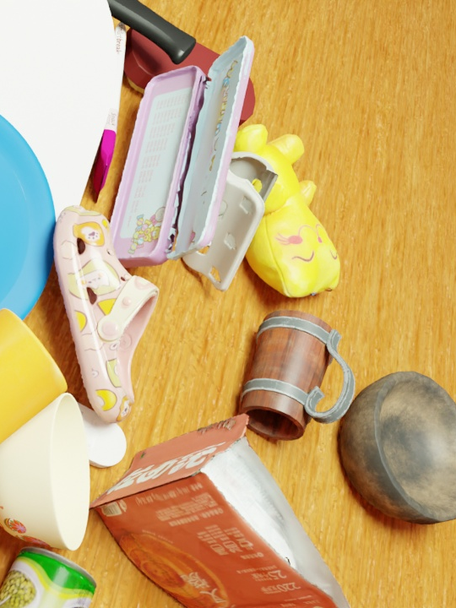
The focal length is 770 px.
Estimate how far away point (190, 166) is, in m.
0.718
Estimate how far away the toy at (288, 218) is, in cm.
85.7
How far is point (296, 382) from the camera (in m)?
0.734
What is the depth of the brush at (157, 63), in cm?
89.0
